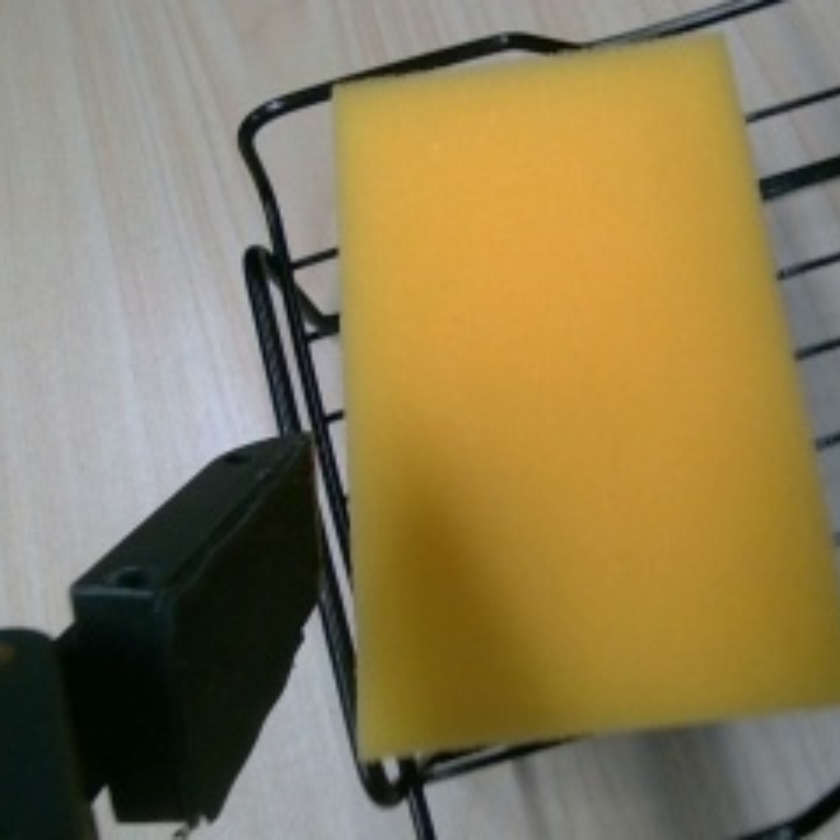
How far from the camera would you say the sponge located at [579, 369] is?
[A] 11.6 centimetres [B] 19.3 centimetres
A
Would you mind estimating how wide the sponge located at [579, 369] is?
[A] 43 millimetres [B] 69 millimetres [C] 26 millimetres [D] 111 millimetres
B
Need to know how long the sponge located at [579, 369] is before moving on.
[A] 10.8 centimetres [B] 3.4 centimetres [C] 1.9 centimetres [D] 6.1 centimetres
A
